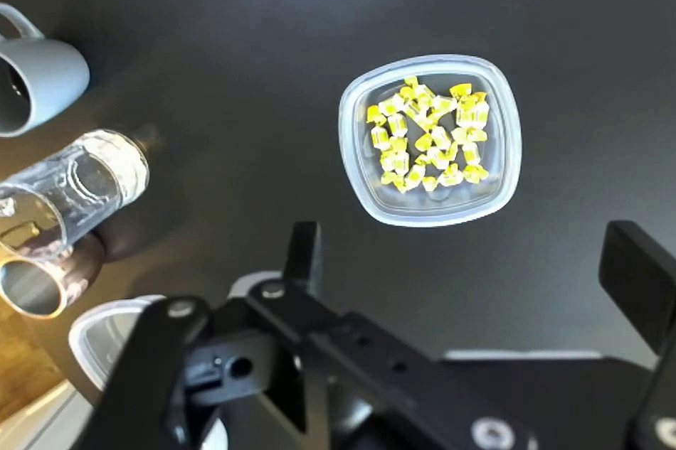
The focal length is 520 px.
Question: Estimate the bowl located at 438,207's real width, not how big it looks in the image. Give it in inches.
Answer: 7.3 in.

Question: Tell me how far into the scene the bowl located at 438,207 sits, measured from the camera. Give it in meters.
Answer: 0.595 m.

